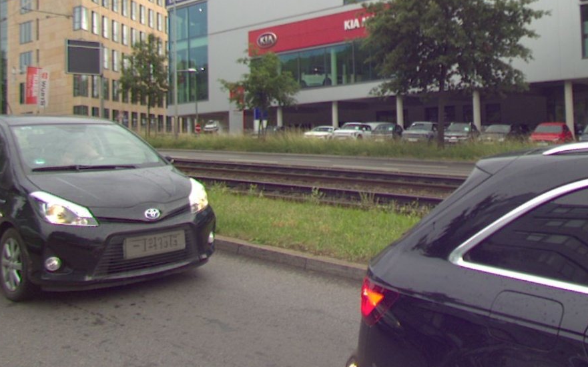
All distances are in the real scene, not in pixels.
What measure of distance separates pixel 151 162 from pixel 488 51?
24840mm

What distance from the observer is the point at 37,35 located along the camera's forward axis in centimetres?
7946

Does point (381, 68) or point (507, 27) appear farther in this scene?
point (381, 68)

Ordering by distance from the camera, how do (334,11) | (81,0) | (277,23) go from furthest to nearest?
1. (81,0)
2. (277,23)
3. (334,11)

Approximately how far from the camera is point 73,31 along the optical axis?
7383cm

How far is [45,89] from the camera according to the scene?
7228 centimetres

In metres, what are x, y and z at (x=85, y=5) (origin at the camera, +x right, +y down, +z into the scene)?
(-22.16, -18.72, 73.73)

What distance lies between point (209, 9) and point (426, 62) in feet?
107

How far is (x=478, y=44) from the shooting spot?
26629 mm

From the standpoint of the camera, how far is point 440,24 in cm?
2634

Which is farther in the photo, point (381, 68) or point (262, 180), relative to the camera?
point (381, 68)

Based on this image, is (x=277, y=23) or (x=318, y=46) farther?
(x=277, y=23)

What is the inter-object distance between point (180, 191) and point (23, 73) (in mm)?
74345

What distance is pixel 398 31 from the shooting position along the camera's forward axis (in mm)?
28049

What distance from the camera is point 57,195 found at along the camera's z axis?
5771 mm

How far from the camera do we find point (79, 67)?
161 ft

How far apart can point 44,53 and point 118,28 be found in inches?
340

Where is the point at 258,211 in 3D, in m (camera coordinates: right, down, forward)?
(-0.47, 0.37, 9.57)

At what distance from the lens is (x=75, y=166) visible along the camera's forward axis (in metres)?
7.28

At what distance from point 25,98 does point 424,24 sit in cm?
5821

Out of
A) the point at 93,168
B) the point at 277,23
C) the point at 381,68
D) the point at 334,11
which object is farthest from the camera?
the point at 277,23

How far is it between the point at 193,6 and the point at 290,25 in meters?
12.9

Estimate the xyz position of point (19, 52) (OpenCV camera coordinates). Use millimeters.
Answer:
(-32027, -15216, 82562)
